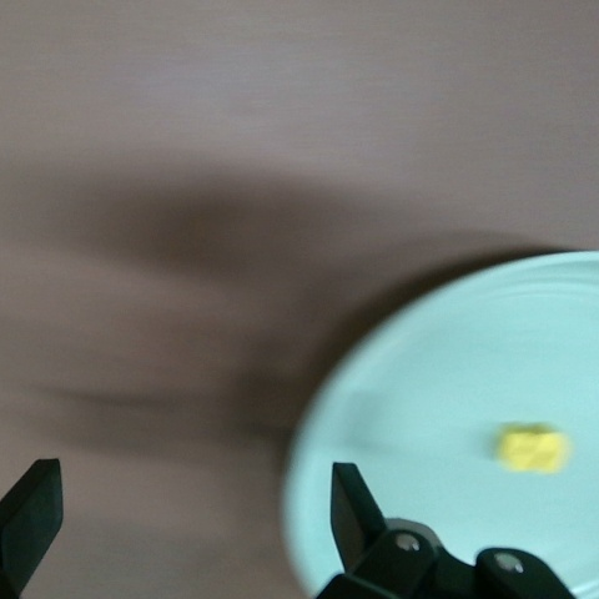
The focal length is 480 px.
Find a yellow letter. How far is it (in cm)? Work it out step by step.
Location: (534, 448)
Opposite edges: (531, 471), (535, 425)
Span in pixels = sqrt((535 - 531)^2 + (471 - 425)^2) = 46 px
Actual span: about 1.9 cm
Depth = focal length * actual span / span in pixels = 480 * 1.9 / 46 = 19.8 cm
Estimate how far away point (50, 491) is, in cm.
13.9
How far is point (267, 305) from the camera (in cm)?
19.3
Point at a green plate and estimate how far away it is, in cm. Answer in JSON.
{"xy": [456, 374], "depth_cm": 19.4}
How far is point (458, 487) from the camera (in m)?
0.209
